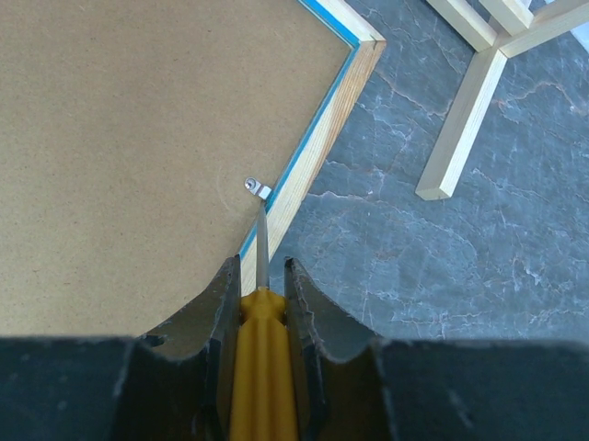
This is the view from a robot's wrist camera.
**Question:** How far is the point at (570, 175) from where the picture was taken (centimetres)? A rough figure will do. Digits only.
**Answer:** 37

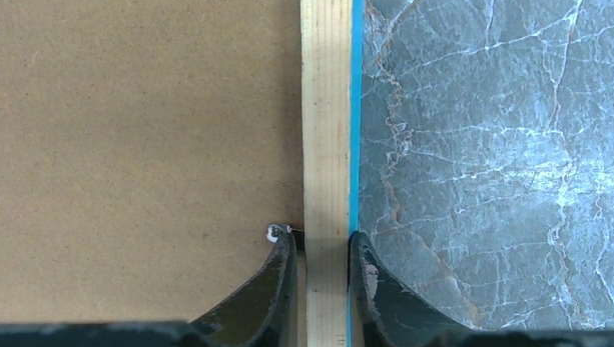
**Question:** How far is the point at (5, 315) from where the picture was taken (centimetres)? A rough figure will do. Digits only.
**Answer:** 19

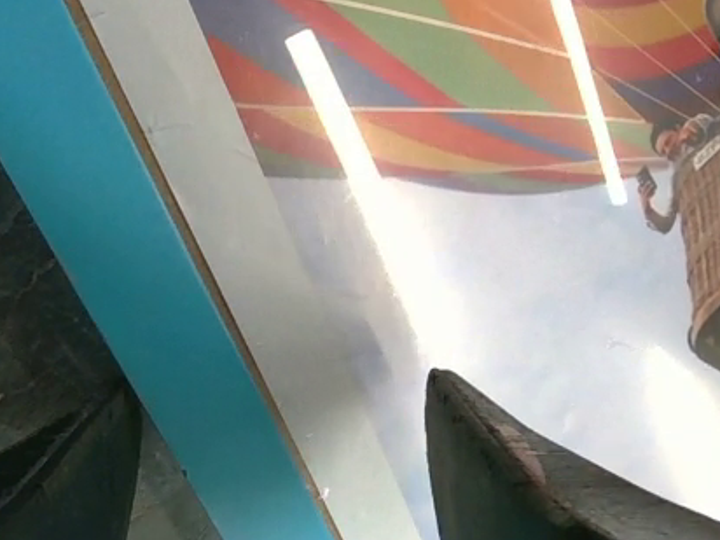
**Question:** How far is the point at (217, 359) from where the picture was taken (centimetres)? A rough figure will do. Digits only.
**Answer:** 14

